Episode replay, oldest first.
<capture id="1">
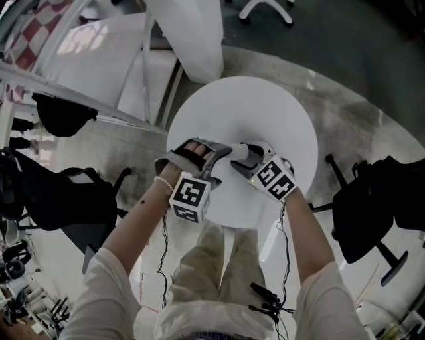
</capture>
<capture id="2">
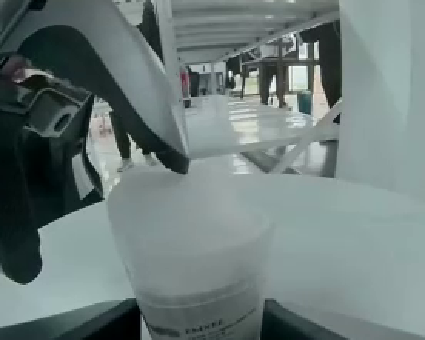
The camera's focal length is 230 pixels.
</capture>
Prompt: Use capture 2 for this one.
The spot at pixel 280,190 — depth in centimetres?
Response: 25.3 cm

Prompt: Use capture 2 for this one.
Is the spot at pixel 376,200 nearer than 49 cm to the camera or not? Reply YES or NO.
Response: YES

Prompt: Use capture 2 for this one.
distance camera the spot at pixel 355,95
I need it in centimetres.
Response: 53.2 cm

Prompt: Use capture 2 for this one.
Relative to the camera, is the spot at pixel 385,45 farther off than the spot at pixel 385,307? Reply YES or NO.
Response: YES

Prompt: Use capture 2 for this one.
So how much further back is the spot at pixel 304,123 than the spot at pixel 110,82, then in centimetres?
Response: 75.5 cm

